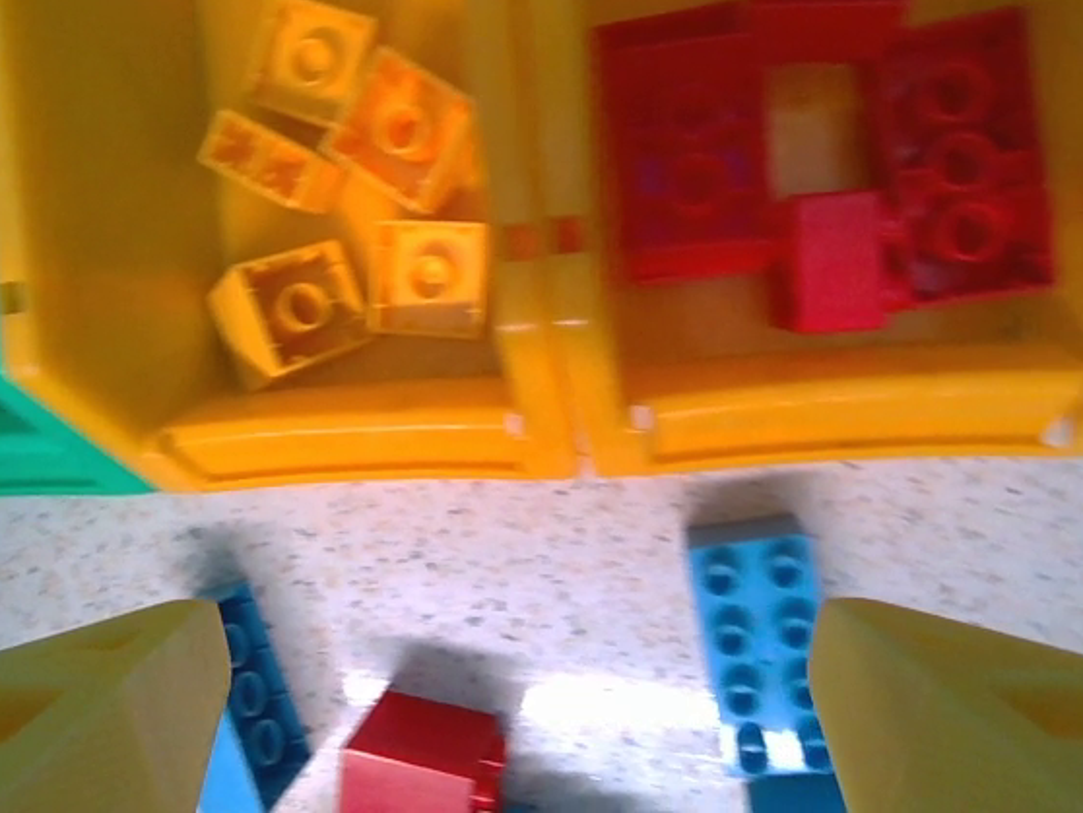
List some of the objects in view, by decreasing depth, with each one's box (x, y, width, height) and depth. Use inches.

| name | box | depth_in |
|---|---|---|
| blue toy brick | [210, 584, 101, 225] | 9.3 |
| orange toy brick | [369, 221, 120, 117] | 8.4 |
| red toy brick | [338, 691, 169, 122] | 8.3 |
| orange toy brick | [198, 111, 146, 102] | 8.3 |
| orange toy brick | [210, 241, 161, 147] | 8.2 |
| orange toy brick | [324, 49, 152, 166] | 7.9 |
| blue toy brick | [687, 516, 144, 262] | 7.7 |
| red toy brick | [870, 10, 184, 295] | 6.8 |
| red toy brick | [774, 190, 128, 144] | 6.7 |
| red toy brick | [596, 4, 176, 279] | 6.6 |

